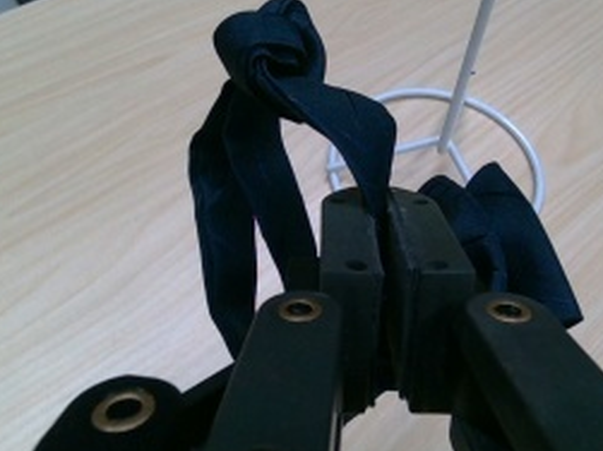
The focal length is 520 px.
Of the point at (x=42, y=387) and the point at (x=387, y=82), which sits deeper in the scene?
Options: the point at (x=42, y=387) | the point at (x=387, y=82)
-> the point at (x=387, y=82)
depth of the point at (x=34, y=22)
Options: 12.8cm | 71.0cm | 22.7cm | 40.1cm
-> 40.1cm
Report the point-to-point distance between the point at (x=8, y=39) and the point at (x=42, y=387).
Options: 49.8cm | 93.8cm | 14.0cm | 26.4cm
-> 26.4cm
